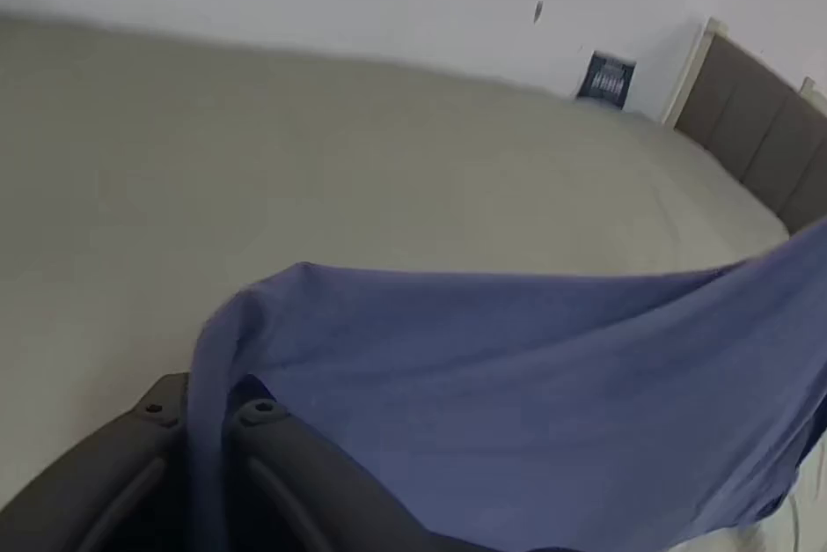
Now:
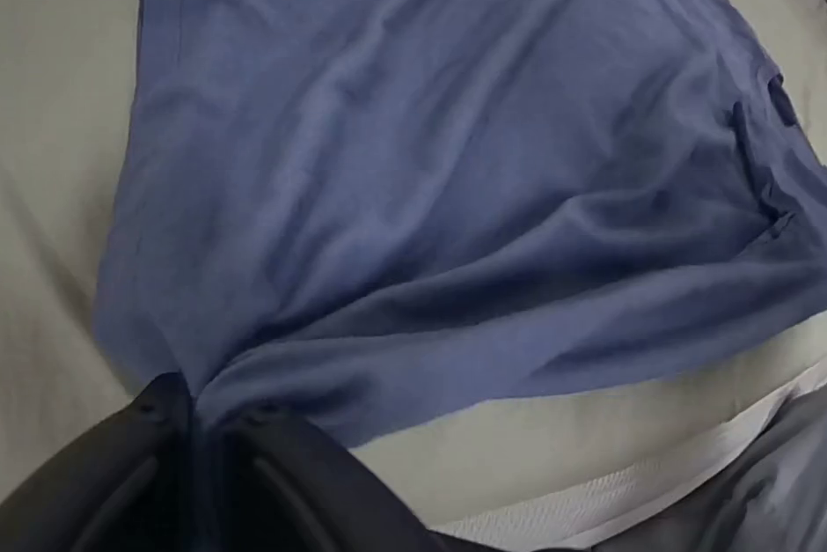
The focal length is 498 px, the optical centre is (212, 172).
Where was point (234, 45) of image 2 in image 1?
hidden
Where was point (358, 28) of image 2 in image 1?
hidden
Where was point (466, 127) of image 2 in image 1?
out of view
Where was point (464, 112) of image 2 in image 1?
out of view
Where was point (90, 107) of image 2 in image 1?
out of view
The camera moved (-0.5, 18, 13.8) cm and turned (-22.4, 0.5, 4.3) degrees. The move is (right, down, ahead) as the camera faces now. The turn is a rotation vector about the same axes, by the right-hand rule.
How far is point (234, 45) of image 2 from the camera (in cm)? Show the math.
In image 1: hidden, so can't triangulate
Depth: about 24.3 cm
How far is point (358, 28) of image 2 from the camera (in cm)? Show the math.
In image 1: hidden, so can't triangulate
Depth: about 25.0 cm
